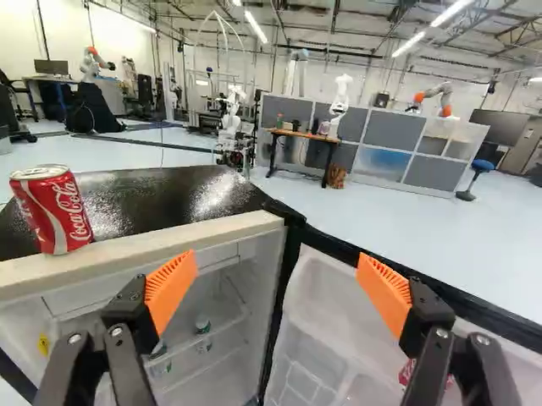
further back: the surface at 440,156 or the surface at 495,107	the surface at 495,107
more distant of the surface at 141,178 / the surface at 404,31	the surface at 404,31
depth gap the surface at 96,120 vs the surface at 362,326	3.99m
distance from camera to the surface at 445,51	6.24m
